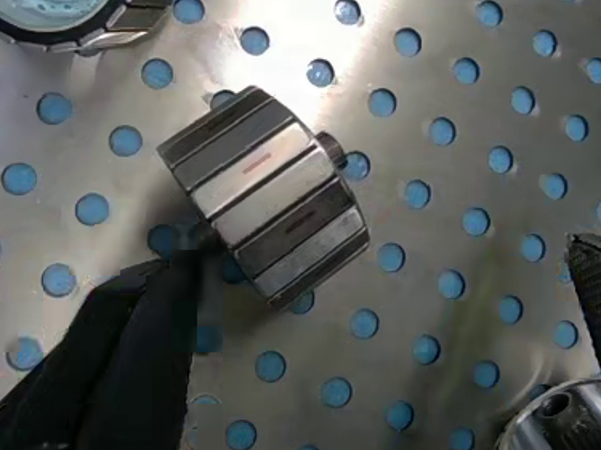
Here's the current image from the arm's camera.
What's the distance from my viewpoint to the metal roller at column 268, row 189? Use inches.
4.2 inches
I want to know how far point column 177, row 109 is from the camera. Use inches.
5.0 inches
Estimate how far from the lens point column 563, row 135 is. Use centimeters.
13.9 centimeters
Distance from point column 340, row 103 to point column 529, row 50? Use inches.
1.8 inches
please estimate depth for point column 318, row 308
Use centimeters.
13.2 centimeters
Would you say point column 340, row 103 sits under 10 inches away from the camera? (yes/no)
Yes
